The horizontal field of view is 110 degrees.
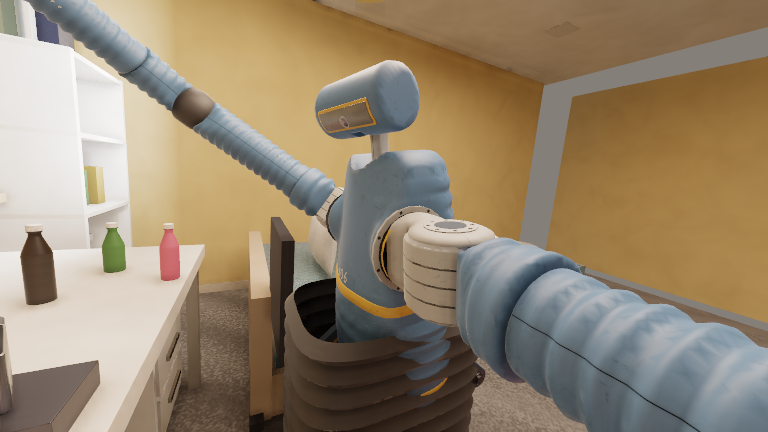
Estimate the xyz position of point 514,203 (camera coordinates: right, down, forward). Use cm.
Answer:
(199.7, -19.1, 414.9)

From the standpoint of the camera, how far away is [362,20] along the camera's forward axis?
8.834 ft

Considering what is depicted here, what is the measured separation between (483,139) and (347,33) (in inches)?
83.14

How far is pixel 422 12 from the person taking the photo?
2514mm

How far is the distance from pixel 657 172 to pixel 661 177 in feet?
0.261

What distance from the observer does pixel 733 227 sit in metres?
2.976

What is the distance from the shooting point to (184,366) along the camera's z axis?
1.574 metres

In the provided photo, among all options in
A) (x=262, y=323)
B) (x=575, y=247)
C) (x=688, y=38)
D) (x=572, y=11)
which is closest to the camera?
(x=262, y=323)

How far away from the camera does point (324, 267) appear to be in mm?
1666

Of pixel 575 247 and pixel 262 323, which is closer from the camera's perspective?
pixel 262 323

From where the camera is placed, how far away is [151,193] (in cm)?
218.8

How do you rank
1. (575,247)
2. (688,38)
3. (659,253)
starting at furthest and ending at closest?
1. (575,247)
2. (659,253)
3. (688,38)

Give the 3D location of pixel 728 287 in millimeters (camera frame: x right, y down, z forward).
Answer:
(3819, 793, 3006)

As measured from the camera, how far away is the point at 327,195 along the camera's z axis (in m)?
0.793

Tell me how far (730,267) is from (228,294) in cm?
527.2

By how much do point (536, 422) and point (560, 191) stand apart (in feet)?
13.745

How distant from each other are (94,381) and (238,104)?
2.370 metres

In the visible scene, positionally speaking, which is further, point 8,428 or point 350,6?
point 350,6

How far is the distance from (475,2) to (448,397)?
2.881 m

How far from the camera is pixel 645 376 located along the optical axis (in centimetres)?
15.0

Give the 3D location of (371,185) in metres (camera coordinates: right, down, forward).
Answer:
(-0.023, -0.057, 0.507)

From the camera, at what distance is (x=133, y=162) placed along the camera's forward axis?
2.107 metres

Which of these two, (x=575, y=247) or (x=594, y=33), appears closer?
(x=594, y=33)
